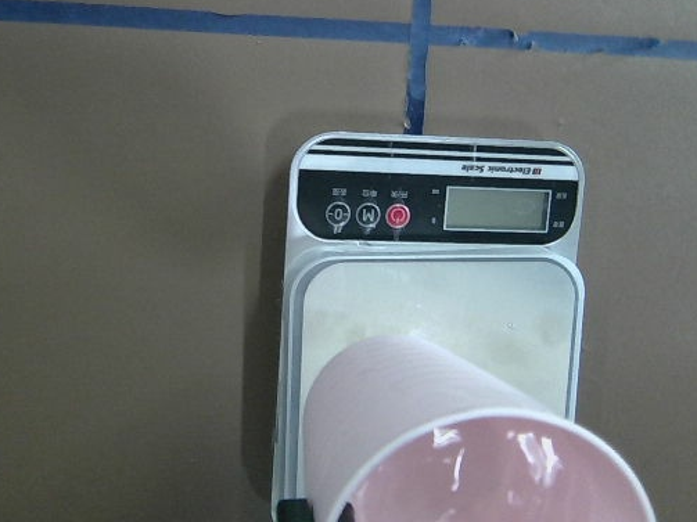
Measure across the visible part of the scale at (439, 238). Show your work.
Actual span ≈ 14.6 cm
Edges: (283, 325), (579, 339)
Span in the image = √((579 - 283)² + (339 - 325)²) = 296 px
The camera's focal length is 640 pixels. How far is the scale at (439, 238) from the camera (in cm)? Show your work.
Distance = focal length · actual span / span in the image = 640 · 14.6 / 296 = 31.6 cm
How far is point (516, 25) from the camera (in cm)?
32.7
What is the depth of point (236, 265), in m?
0.32
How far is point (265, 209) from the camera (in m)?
0.32
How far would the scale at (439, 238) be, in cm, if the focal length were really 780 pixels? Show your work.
Distance = focal length · actual span / span in the image = 780 · 14.6 / 296 = 38.5 cm
